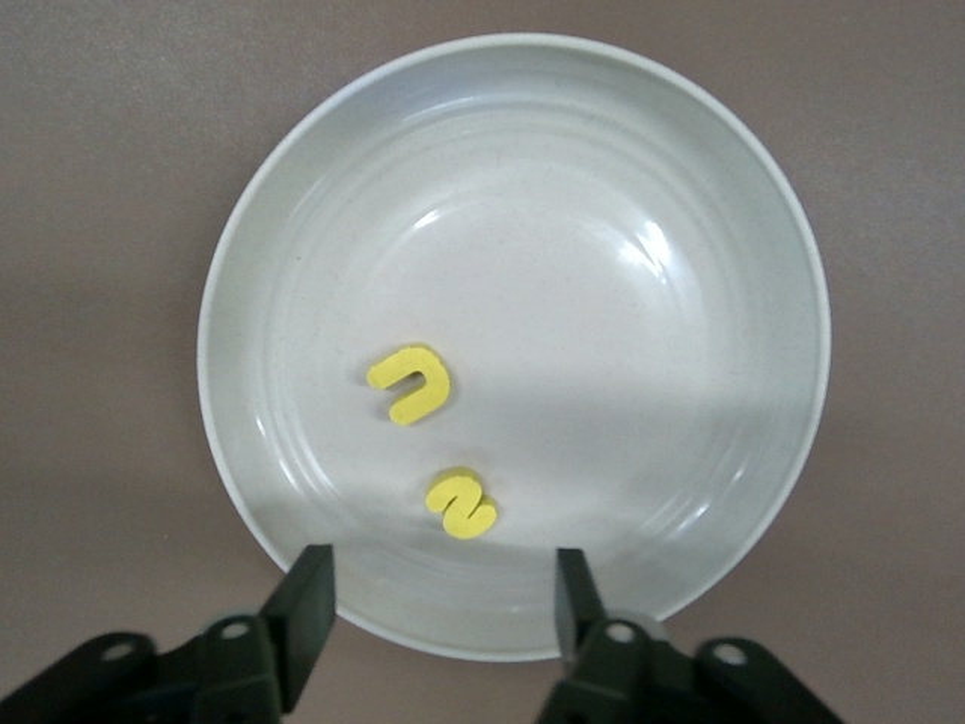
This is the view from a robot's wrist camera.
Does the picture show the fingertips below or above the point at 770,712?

The fingertips appear above the point at 770,712 in the picture.

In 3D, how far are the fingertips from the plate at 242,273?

The gap is 10.7cm.

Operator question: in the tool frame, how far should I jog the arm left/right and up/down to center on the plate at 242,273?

It's 6.2cm left and 8.5cm up.

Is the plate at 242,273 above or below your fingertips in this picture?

In the picture, the plate at 242,273 is above the fingertips.

